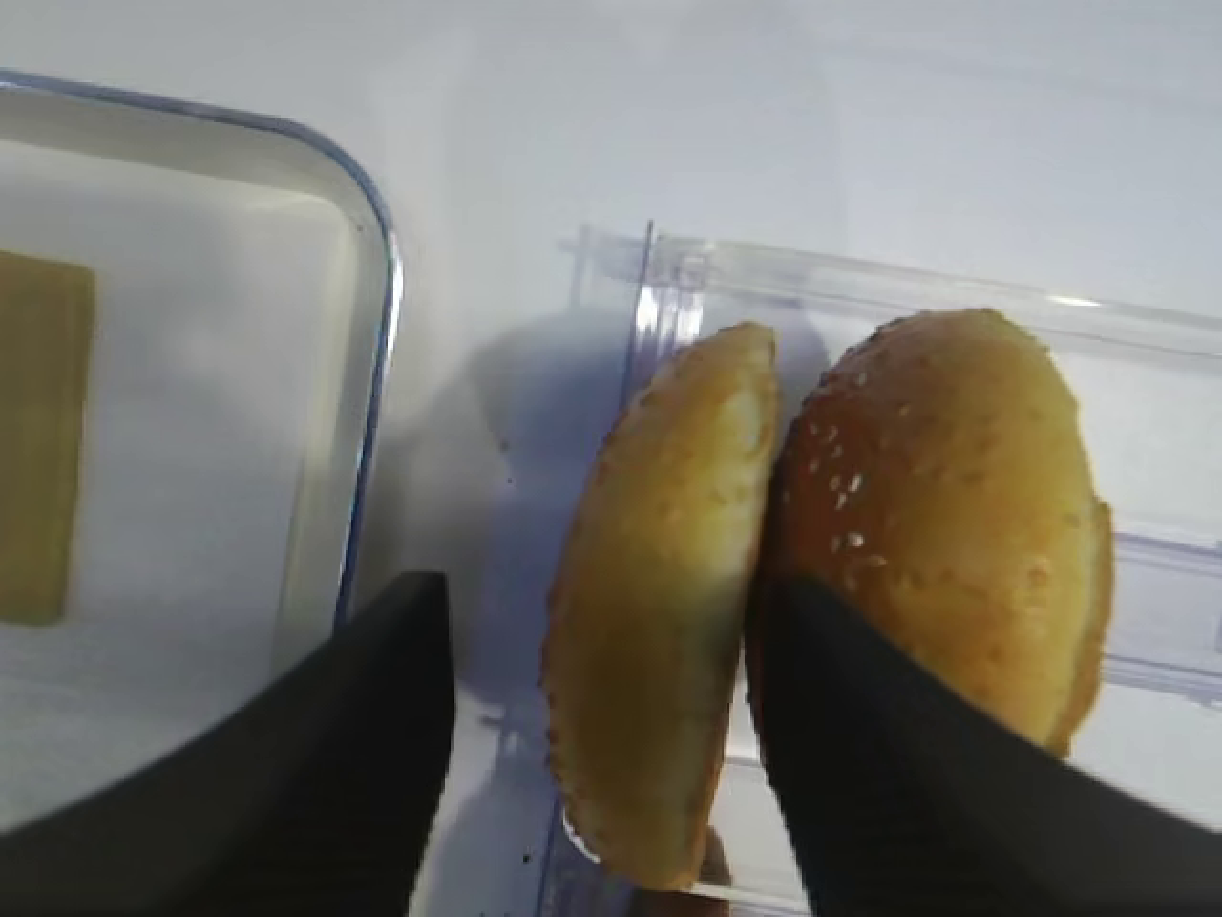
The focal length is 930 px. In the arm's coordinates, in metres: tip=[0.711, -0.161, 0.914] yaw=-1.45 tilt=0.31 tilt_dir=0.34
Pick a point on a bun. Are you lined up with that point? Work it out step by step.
Bun: at (646, 600)
Going straight down, the gripper lands at: (614, 613)
Error right in the picture ≈ 0.004 m
Error up in the picture ≈ 0.002 m
Picture right, in the arm's axes = (cos(yaw), sin(yaw)) = (cos(-1.45), sin(-1.45)) = (0.121, -0.993)
Picture up, in the arm's axes = (-sin(yaw), cos(yaw)) = (0.993, 0.121)
Move = error right × picture right + error up × picture up = 0.004 × (0.121, -0.993) + 0.002 × (0.993, 0.121) = (0.002, -0.004) m
New position = tip + move = (0.711, -0.161) + (0.002, -0.004) = (0.713, -0.165) m
Distance to move = √(0.002² + (-0.004)²) = 0.004 m
Lined up (within 0.02 m)? 0.004 < 0.02, so yes
